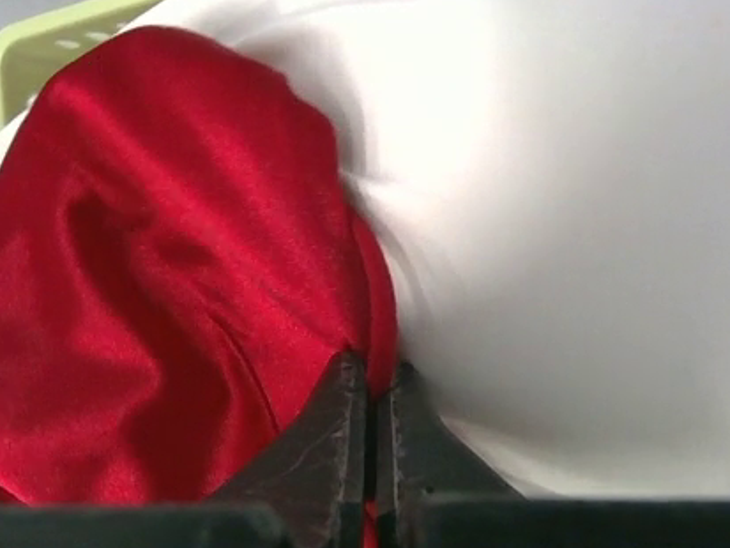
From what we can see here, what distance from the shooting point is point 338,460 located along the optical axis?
0.093 m

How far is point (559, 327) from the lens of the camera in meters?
0.124

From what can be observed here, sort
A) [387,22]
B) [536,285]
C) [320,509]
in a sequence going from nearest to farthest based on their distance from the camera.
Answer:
1. [320,509]
2. [536,285]
3. [387,22]

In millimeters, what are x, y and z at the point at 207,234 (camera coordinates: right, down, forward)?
(-30, -8, 148)

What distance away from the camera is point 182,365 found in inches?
5.84

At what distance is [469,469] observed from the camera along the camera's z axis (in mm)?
90

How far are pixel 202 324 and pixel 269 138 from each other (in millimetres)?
38

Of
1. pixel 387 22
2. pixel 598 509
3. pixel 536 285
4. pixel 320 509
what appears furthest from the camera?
pixel 387 22

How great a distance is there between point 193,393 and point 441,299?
51 mm

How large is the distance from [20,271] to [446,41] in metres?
0.099

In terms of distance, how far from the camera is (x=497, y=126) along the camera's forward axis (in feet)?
0.422

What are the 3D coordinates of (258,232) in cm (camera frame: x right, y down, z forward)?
(-1.9, -0.8, 14.3)

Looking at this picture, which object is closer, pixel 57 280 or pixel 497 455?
pixel 497 455

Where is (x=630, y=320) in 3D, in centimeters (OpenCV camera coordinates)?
(4.2, 0.7, 12.0)

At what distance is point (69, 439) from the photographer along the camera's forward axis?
0.149 meters

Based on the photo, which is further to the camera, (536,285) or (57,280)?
(57,280)

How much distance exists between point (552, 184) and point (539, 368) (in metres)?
0.030

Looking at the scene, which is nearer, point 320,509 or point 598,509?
point 598,509

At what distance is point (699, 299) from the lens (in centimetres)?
11.6

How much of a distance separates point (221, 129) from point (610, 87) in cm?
7.3

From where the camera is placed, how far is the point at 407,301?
13.6 centimetres

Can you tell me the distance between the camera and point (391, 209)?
0.139 metres

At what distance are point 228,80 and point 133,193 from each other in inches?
1.18
